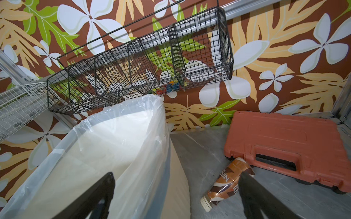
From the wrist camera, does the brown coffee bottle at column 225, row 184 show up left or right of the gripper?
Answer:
right
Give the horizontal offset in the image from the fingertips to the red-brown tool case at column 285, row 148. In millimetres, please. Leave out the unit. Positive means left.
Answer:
-306
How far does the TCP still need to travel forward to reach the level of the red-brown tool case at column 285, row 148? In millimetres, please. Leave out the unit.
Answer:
192
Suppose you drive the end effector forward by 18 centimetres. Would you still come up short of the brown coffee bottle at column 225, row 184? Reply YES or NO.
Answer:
NO.
